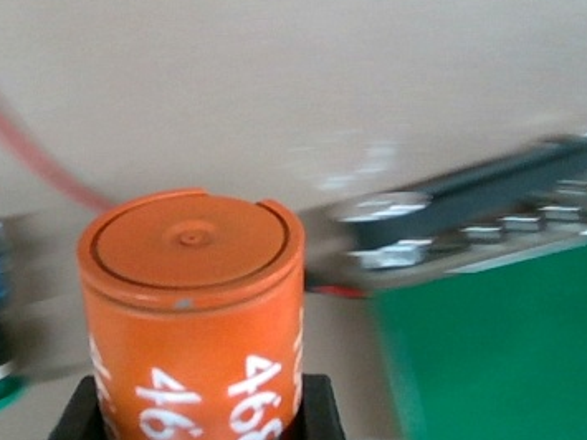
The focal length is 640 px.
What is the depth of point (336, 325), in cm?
29.3
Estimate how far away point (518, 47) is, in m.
0.278
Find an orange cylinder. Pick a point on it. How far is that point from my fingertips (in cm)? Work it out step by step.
Where the fingertips would meet: at (206, 410), depth ≈ 16.4 cm
Orange cylinder: at (192, 275), depth ≈ 11.2 cm
Ahead = object depth - fingertip depth = 11.2 - 16.4 = -5.2 cm
Right of the fingertips ≈ 0.1 cm
Down from the fingertips ≈ -4.3 cm
Straight-line distance = √(ahead² + right² + down²) = √((-5.2)² + 0.1² + (-4.3)²) = 6.7 cm
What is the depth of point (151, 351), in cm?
11.1
